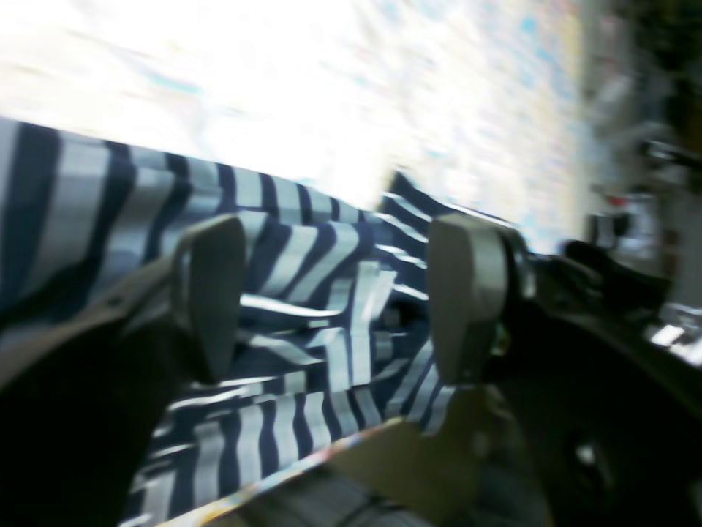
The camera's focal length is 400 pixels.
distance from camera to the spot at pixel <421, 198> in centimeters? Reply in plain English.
Measured from the camera, the spot at pixel <421, 198> is 35.2 centimetres away.
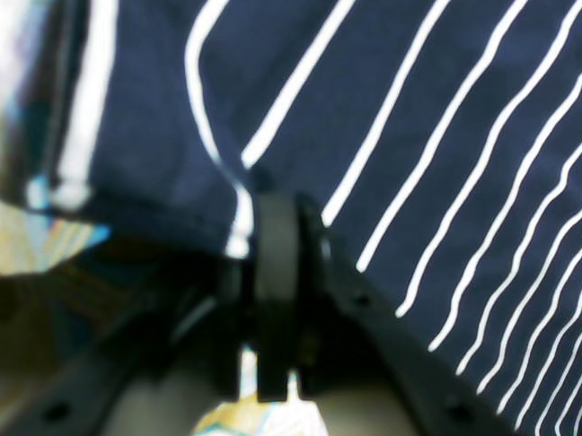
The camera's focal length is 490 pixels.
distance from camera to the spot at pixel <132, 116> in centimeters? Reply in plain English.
Measured from the camera, the spot at pixel <132, 116> is 9.7 centimetres away.
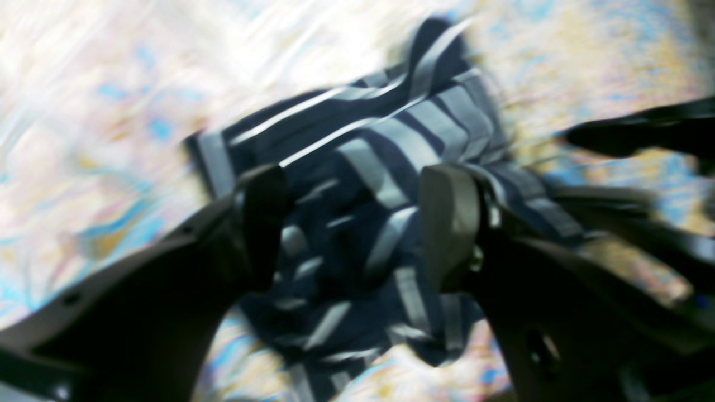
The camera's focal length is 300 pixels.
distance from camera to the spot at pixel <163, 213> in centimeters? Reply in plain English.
Measured from the camera, the spot at pixel <163, 213> is 18.5 centimetres away.
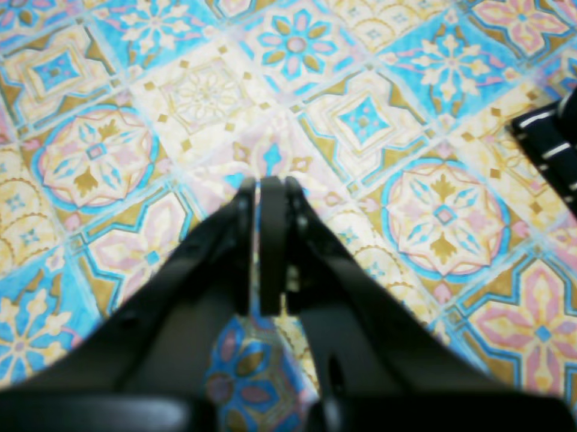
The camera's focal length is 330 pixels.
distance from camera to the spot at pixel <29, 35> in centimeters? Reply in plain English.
Measured from the camera, the spot at pixel <29, 35> is 25.6 centimetres away.
